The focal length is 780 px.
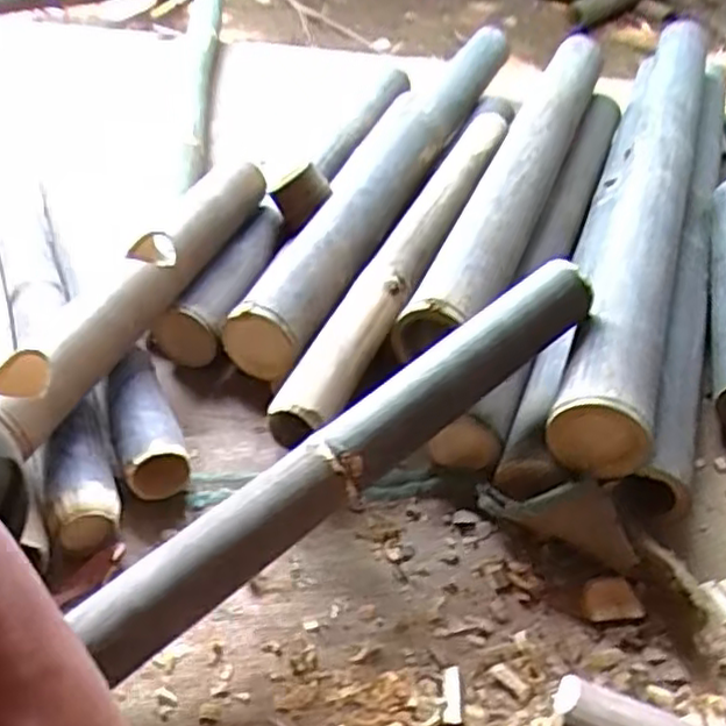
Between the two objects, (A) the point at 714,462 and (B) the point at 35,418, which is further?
(A) the point at 714,462

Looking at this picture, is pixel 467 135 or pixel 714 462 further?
pixel 467 135

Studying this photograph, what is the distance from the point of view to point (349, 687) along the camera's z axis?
1.908ft

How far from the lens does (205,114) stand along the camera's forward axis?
1.442 metres

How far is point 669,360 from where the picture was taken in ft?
2.272

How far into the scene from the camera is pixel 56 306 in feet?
2.711

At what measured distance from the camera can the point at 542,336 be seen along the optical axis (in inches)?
26.37

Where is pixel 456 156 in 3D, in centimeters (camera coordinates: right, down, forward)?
(12.0, -26.4, 100.3)

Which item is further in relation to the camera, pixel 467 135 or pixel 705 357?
pixel 467 135

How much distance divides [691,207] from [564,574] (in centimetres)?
52.0

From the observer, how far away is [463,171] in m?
0.945

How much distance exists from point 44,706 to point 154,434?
1.345 feet

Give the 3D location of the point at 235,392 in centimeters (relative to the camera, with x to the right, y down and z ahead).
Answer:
(-14.0, 3.2, 85.7)

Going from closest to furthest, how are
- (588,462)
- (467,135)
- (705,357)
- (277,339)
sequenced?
(588,462) → (277,339) → (705,357) → (467,135)

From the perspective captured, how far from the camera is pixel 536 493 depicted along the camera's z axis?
2.152ft

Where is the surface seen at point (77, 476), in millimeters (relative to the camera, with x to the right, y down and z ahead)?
(-241, 96, 659)

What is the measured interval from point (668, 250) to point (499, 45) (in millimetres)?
682

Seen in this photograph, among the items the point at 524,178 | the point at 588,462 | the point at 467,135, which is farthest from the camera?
the point at 467,135

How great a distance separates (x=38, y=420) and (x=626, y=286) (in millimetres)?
529

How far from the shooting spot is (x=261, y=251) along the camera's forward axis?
93.7 centimetres

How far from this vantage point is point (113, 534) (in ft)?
2.161

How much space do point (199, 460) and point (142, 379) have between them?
0.317ft

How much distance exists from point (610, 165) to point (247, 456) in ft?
2.091
